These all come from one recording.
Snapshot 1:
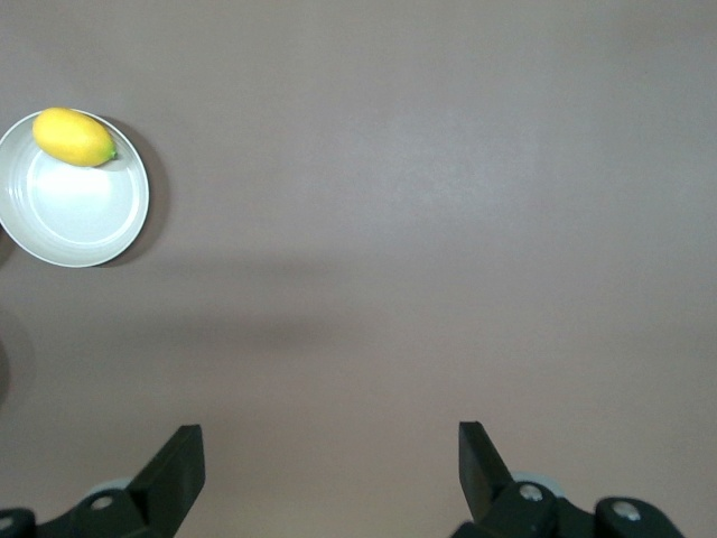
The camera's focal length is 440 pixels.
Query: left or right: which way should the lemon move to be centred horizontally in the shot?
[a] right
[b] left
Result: a
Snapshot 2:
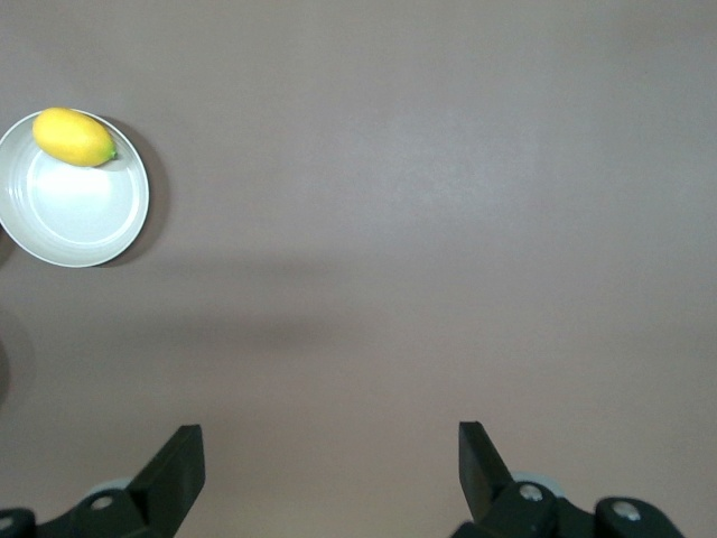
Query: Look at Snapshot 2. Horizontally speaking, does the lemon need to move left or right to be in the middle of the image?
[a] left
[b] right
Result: b
